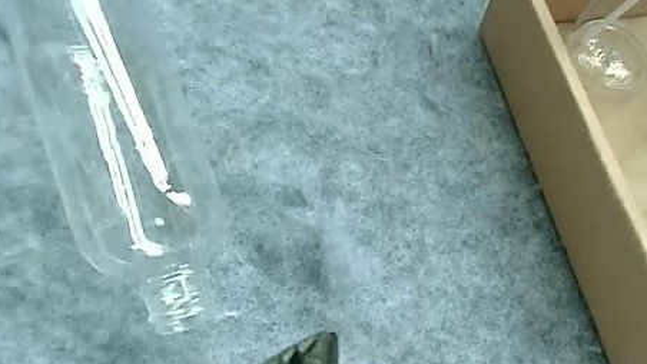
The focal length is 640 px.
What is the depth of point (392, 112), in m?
0.24
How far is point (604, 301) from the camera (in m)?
0.21
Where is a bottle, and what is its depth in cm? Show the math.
Position in the image: (129, 164)
Opposite edges: (53, 167), (189, 120)
Size in the image = √((189 − 53)² + (167 − 120)²) = 144 px
True size ≈ 4.5 cm
Distance from the camera = focal length × true size ÷ size in the image = 640 × 4.5 ÷ 144 = 20.0 cm
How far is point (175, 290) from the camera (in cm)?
19.9
